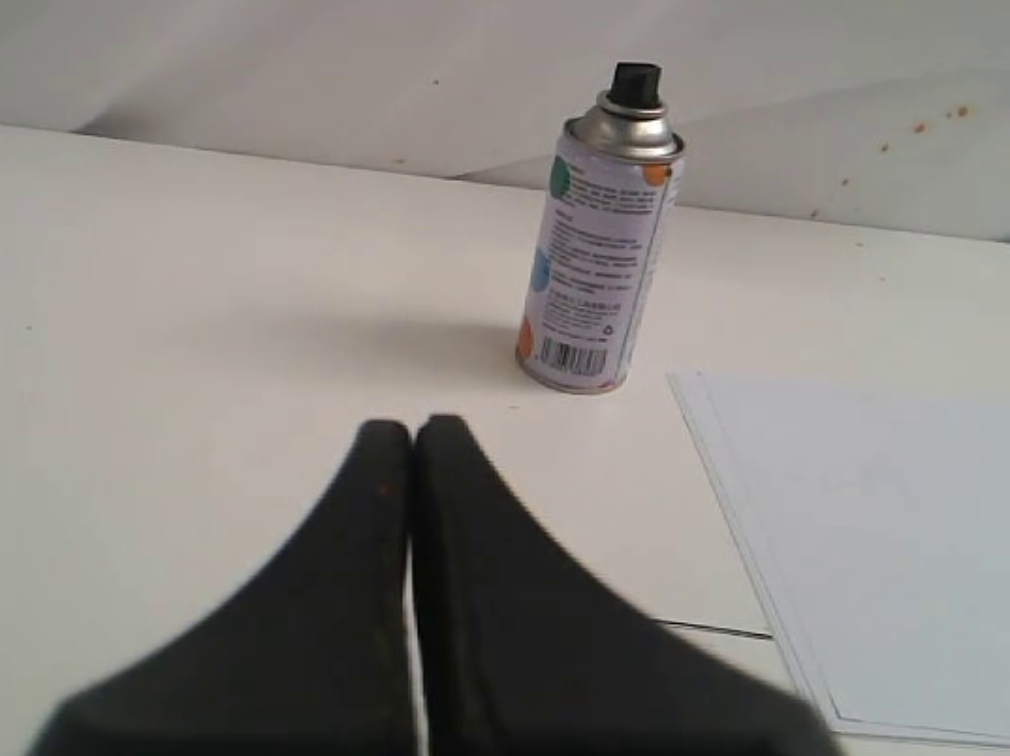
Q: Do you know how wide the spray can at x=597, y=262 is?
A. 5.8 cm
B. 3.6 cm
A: A. 5.8 cm
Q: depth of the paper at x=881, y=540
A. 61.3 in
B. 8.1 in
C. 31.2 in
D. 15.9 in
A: D. 15.9 in
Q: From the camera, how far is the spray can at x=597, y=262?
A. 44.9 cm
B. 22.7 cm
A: A. 44.9 cm
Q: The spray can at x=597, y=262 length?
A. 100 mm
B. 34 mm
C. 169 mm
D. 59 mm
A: C. 169 mm
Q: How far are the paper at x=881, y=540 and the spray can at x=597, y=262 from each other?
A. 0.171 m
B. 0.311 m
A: A. 0.171 m
